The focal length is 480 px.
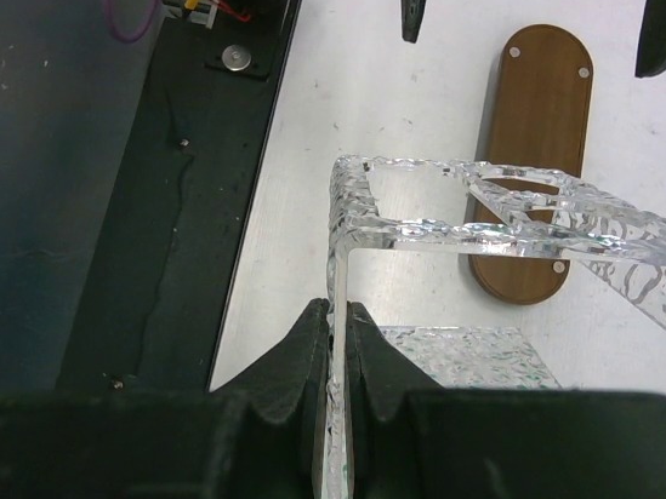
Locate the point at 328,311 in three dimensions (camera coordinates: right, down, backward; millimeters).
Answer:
(-1, 17, -132)

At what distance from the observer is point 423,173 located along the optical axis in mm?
498

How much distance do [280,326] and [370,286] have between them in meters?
0.10

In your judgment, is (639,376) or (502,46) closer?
(639,376)

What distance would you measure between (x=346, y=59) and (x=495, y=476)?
1.773 ft

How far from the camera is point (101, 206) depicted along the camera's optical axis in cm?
47.9

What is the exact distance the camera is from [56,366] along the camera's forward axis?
0.45 meters

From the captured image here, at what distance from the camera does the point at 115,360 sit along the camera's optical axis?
17.64 inches

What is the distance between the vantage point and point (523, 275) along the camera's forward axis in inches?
17.98

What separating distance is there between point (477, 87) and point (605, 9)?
195mm

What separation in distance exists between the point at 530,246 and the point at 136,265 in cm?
43.0

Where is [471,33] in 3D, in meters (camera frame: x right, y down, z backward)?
(0.157, -0.245, -0.536)

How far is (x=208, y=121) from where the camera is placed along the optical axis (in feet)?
1.64

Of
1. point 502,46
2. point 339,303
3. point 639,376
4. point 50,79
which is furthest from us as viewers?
point 502,46

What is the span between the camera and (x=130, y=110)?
50.0 centimetres

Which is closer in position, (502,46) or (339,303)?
(339,303)

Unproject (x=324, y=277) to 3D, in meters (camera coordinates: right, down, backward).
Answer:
(-0.008, 0.028, -0.473)

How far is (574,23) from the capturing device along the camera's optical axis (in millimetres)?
545

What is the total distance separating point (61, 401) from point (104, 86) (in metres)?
0.55

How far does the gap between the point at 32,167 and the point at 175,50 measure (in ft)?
0.62

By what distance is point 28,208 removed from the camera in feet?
1.56

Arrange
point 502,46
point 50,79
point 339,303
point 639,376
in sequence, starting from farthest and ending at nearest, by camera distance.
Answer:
point 502,46 > point 50,79 > point 639,376 > point 339,303

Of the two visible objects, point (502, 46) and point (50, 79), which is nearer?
point (50, 79)
